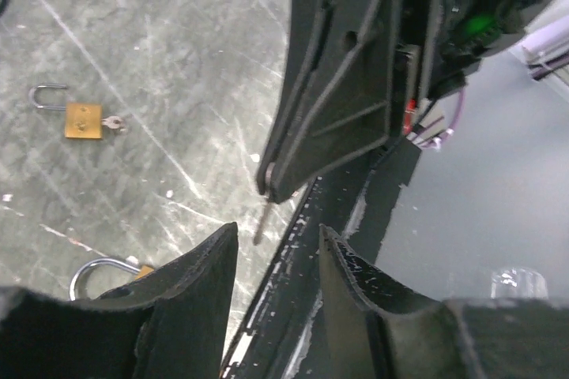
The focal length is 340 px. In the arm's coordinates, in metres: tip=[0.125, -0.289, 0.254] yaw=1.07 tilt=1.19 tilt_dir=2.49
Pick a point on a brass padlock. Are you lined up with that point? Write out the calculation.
Brass padlock: pixel (82, 114)
Spot straight below the gripper: (206, 264)
Gap right in the picture ≈ -0.137 m
Gap up in the picture ≈ 0.140 m
Picture right, in the arm's axes = (cos(yaw), sin(yaw)) = (cos(1.07), sin(1.07)) = (0.480, 0.877)
Picture up, in the arm's axes = (-sin(yaw), cos(yaw)) = (-0.877, 0.480)
Move = gap right × picture right + gap up × picture up = -0.137 × (0.480, 0.877) + 0.140 × (-0.877, 0.480) = (-0.189, -0.053) m
New position = tip + move = (0.125, -0.289) + (-0.189, -0.053) = (-0.064, -0.342) m
Distance to move = √((-0.189)² + (-0.053)²) = 0.196 m
Lined up (within 0.02 m)? 0.196 ≥ 0.02, so no
